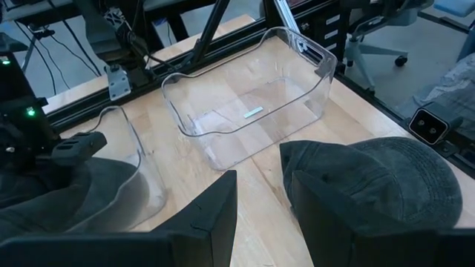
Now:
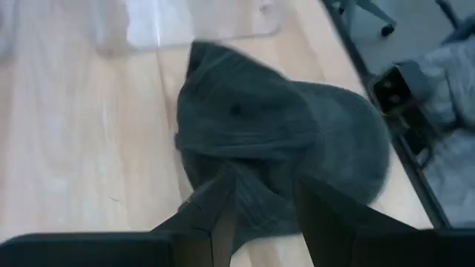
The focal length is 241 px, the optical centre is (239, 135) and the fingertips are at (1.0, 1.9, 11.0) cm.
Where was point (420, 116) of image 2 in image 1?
[461, 137]
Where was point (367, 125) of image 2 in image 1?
[421, 157]
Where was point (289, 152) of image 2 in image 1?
[375, 194]
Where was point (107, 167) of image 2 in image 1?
[254, 245]
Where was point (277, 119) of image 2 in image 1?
[356, 175]
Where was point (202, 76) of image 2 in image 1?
[297, 164]
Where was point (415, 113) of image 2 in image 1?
[456, 136]
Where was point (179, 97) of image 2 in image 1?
[285, 182]
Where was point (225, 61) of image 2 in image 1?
[307, 149]
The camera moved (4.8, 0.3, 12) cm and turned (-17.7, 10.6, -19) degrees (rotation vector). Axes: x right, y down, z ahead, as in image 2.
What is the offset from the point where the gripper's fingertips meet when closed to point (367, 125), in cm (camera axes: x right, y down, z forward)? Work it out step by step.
Same point in image 1: (421, 157)
Lens distortion: small, but the parallax is too slight for a reliable depth
Depth ≈ 22.5 cm
Right of the camera = (x - centre x) · depth / focal length = (367 - 239) · 22.5 / 241 = 12.0 cm
Down from the camera = (y - centre y) · depth / focal length = (125 - 135) · 22.5 / 241 = -0.9 cm
Offset = (right, down, depth) - fingertips = (12.0, -0.9, 22.5) - (1.0, 1.9, 11.0) = (11.0, -2.8, 11.5) cm
Would closing now pinch that exact spot? no
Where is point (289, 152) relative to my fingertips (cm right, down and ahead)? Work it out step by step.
Same point in image 1: (375, 194)
Lens distortion: small, but the parallax is too slight for a reliable depth
Depth ≈ 19.2 cm
Right of the camera = (x - centre x) · depth / focal length = (289 - 239) · 19.2 / 241 = 4.0 cm
Down from the camera = (y - centre y) · depth / focal length = (152 - 135) · 19.2 / 241 = 1.4 cm
Offset = (right, down, depth) - fingertips = (4.0, 1.4, 19.2) - (1.0, 1.9, 11.0) = (3.0, -0.5, 8.2) cm
Would closing now pinch that exact spot? no
